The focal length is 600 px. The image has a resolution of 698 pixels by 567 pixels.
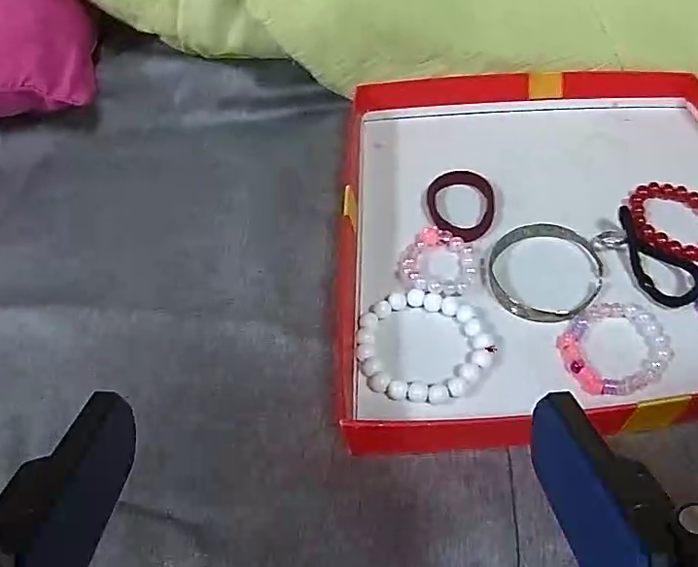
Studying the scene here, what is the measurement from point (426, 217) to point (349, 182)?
0.050 metres

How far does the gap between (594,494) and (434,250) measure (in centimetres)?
24.7

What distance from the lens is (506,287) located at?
30.4 cm

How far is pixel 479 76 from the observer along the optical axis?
1.314 feet

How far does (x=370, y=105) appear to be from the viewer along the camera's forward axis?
1.370 feet

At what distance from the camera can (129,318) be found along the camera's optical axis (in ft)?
1.023

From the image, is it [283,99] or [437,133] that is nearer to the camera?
[437,133]

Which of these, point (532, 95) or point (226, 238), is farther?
point (532, 95)

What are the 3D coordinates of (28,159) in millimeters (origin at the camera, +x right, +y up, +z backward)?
(-280, 105, -461)

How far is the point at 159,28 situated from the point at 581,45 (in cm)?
32.5

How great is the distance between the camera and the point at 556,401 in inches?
4.37

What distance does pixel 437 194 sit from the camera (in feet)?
1.182

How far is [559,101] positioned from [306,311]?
0.249 metres

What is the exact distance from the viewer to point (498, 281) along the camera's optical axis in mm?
306

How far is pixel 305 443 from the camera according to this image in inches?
10.06

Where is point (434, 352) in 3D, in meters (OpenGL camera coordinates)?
(0.041, -0.034, -0.284)

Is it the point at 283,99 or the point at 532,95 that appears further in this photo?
the point at 283,99

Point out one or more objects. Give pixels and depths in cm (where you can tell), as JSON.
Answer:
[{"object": "white bead bracelet", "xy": [429, 350]}, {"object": "silver bangle", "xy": [545, 272]}, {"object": "maroon hair tie", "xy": [463, 199]}, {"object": "red box", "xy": [608, 420]}, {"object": "grey cloth", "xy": [38, 304], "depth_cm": 32.3}]
